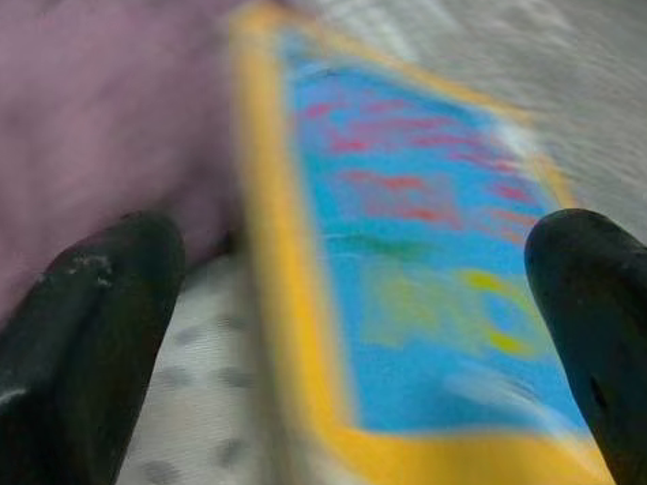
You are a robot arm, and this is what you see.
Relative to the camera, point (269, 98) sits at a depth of 17.3 cm.
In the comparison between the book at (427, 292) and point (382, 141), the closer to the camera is the book at (427, 292).
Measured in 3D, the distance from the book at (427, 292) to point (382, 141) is 6.6 cm.
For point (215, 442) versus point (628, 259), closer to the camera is point (628, 259).
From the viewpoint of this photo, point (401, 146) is 19.4 cm away.
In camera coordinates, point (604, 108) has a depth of 39.1 cm.
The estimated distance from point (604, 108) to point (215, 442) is 37.6 cm.
